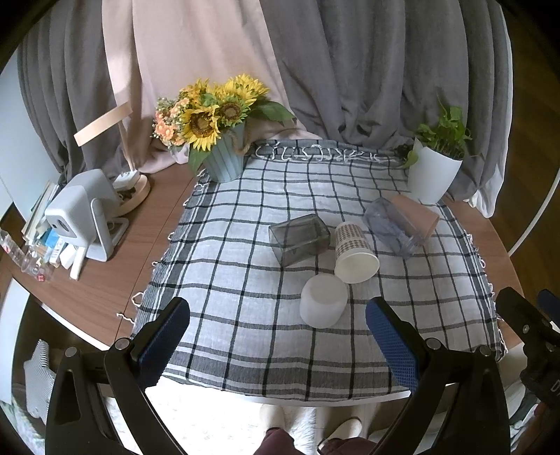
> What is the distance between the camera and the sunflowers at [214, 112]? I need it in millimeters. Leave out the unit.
337
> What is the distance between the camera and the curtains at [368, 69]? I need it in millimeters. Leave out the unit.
399
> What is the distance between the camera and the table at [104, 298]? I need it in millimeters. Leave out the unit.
340
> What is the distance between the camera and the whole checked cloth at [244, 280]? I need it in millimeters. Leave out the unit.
365
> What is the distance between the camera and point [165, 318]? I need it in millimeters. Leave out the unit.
82
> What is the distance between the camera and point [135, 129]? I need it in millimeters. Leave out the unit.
557
